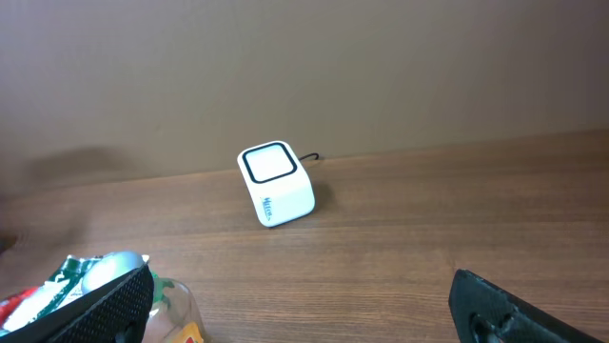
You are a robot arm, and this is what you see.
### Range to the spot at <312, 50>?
Around 544 mm.

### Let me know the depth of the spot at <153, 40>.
Close to 583 mm.

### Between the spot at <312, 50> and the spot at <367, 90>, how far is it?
About 123 mm.

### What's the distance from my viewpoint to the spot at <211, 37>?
Looks like 563 mm.

